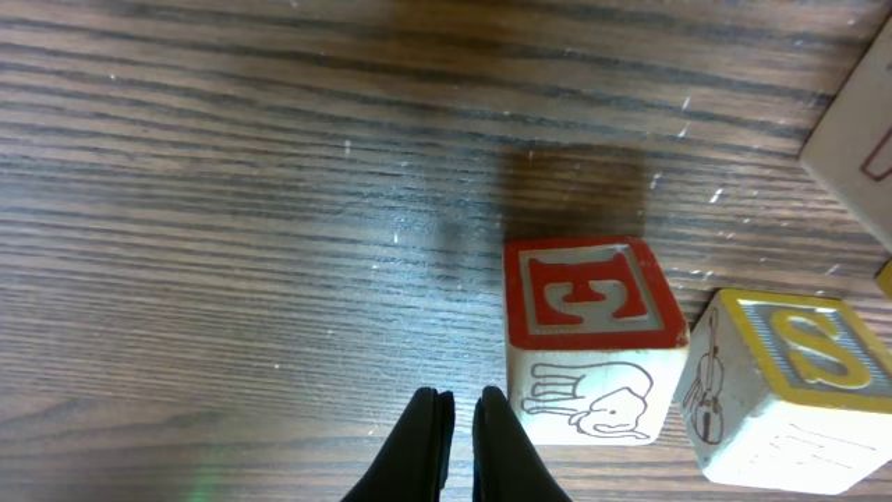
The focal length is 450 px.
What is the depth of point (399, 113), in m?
0.081
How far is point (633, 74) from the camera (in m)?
0.075
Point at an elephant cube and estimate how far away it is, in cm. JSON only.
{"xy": [595, 328], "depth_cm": 8.1}
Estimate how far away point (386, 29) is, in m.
0.073
